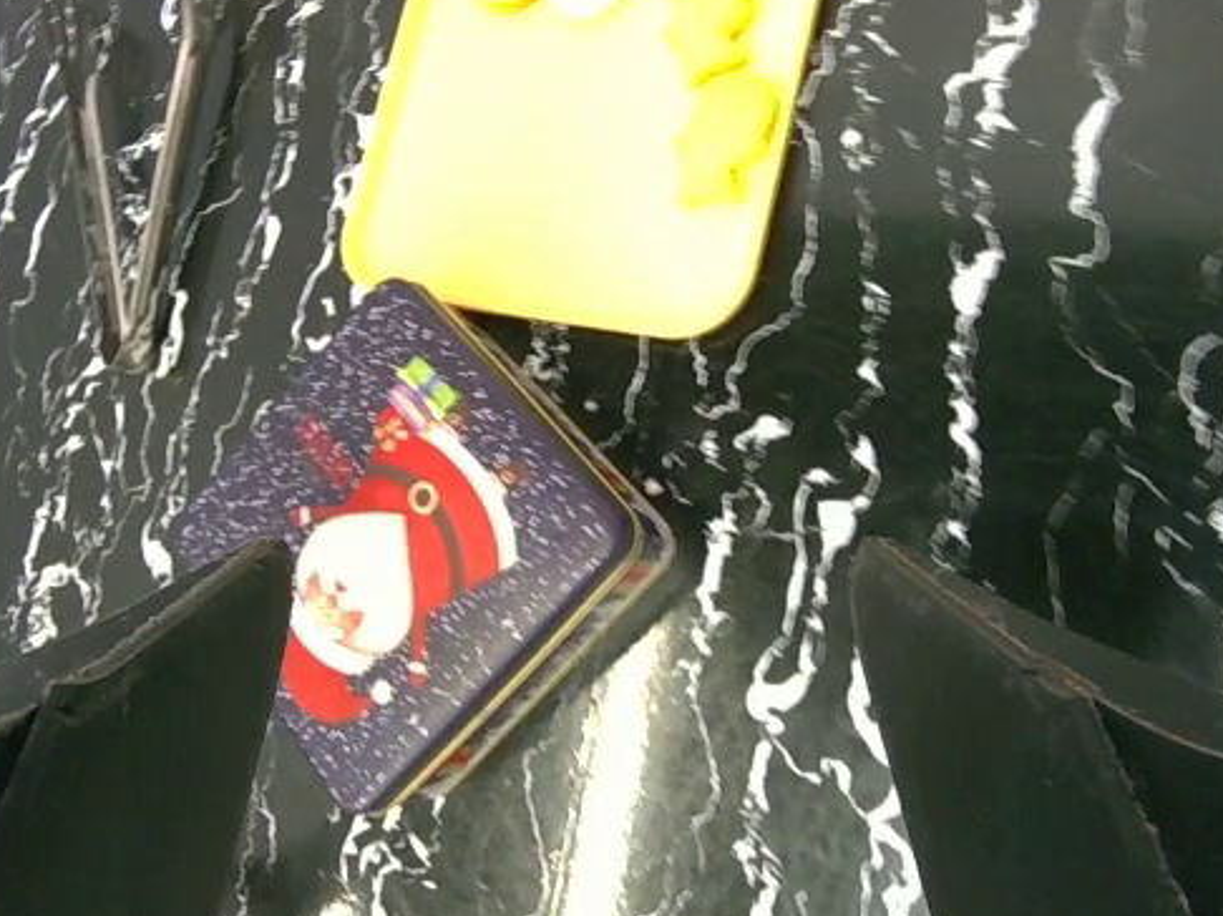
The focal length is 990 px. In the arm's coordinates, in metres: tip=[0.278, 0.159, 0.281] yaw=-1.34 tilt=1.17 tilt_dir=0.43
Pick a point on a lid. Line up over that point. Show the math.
Lid: at (454, 532)
Where the gripper would land: (860, 639)
Gap right in the picture ≈ -0.145 m
Gap up in the picture ≈ 0.043 m
Picture right, in the arm's axes = (cos(yaw), sin(yaw)) = (cos(-1.34), sin(-1.34)) = (0.229, -0.973)
Picture up, in the arm's axes = (-sin(yaw), cos(yaw)) = (0.973, 0.229)
Move = gap right × picture right + gap up × picture up = -0.145 × (0.229, -0.973) + 0.043 × (0.973, 0.229) = (0.009, 0.151) m
Target = tip + move = (0.278, 0.159) + (0.009, 0.151) = (0.287, 0.310) m
Distance to move = √(0.009² + 0.151²) = 0.151 m
Lined up already (within 0.02 m)? 0.151 ≥ 0.02, so no
